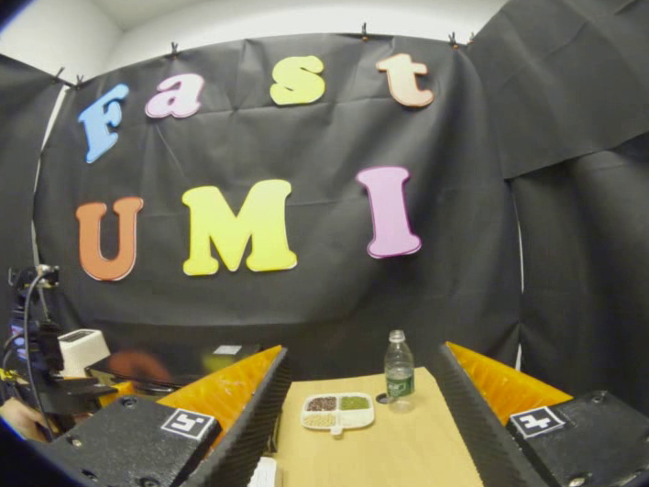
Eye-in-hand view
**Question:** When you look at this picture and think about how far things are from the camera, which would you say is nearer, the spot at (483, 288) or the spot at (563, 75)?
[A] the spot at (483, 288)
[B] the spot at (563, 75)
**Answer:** B

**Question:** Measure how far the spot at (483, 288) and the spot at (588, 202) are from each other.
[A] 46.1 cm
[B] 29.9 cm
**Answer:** A

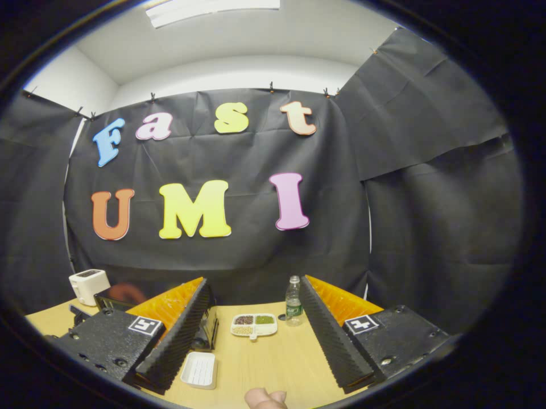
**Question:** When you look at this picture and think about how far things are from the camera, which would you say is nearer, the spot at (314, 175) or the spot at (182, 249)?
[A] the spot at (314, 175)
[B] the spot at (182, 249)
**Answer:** B

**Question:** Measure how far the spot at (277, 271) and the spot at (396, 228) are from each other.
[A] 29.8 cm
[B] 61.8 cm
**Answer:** B

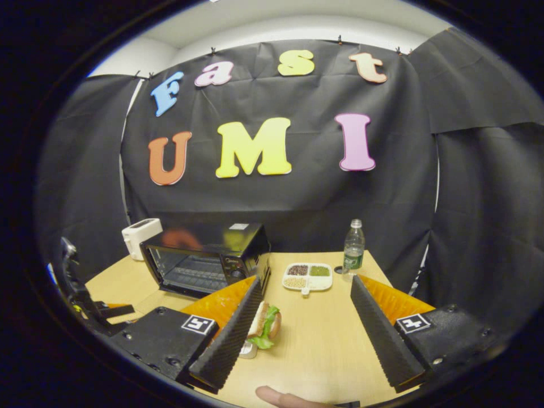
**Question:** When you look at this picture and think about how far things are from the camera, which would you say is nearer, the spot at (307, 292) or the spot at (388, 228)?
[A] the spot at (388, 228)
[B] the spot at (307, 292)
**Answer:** B

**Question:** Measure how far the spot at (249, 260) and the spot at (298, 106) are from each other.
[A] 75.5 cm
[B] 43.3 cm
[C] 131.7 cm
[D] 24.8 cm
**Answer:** A

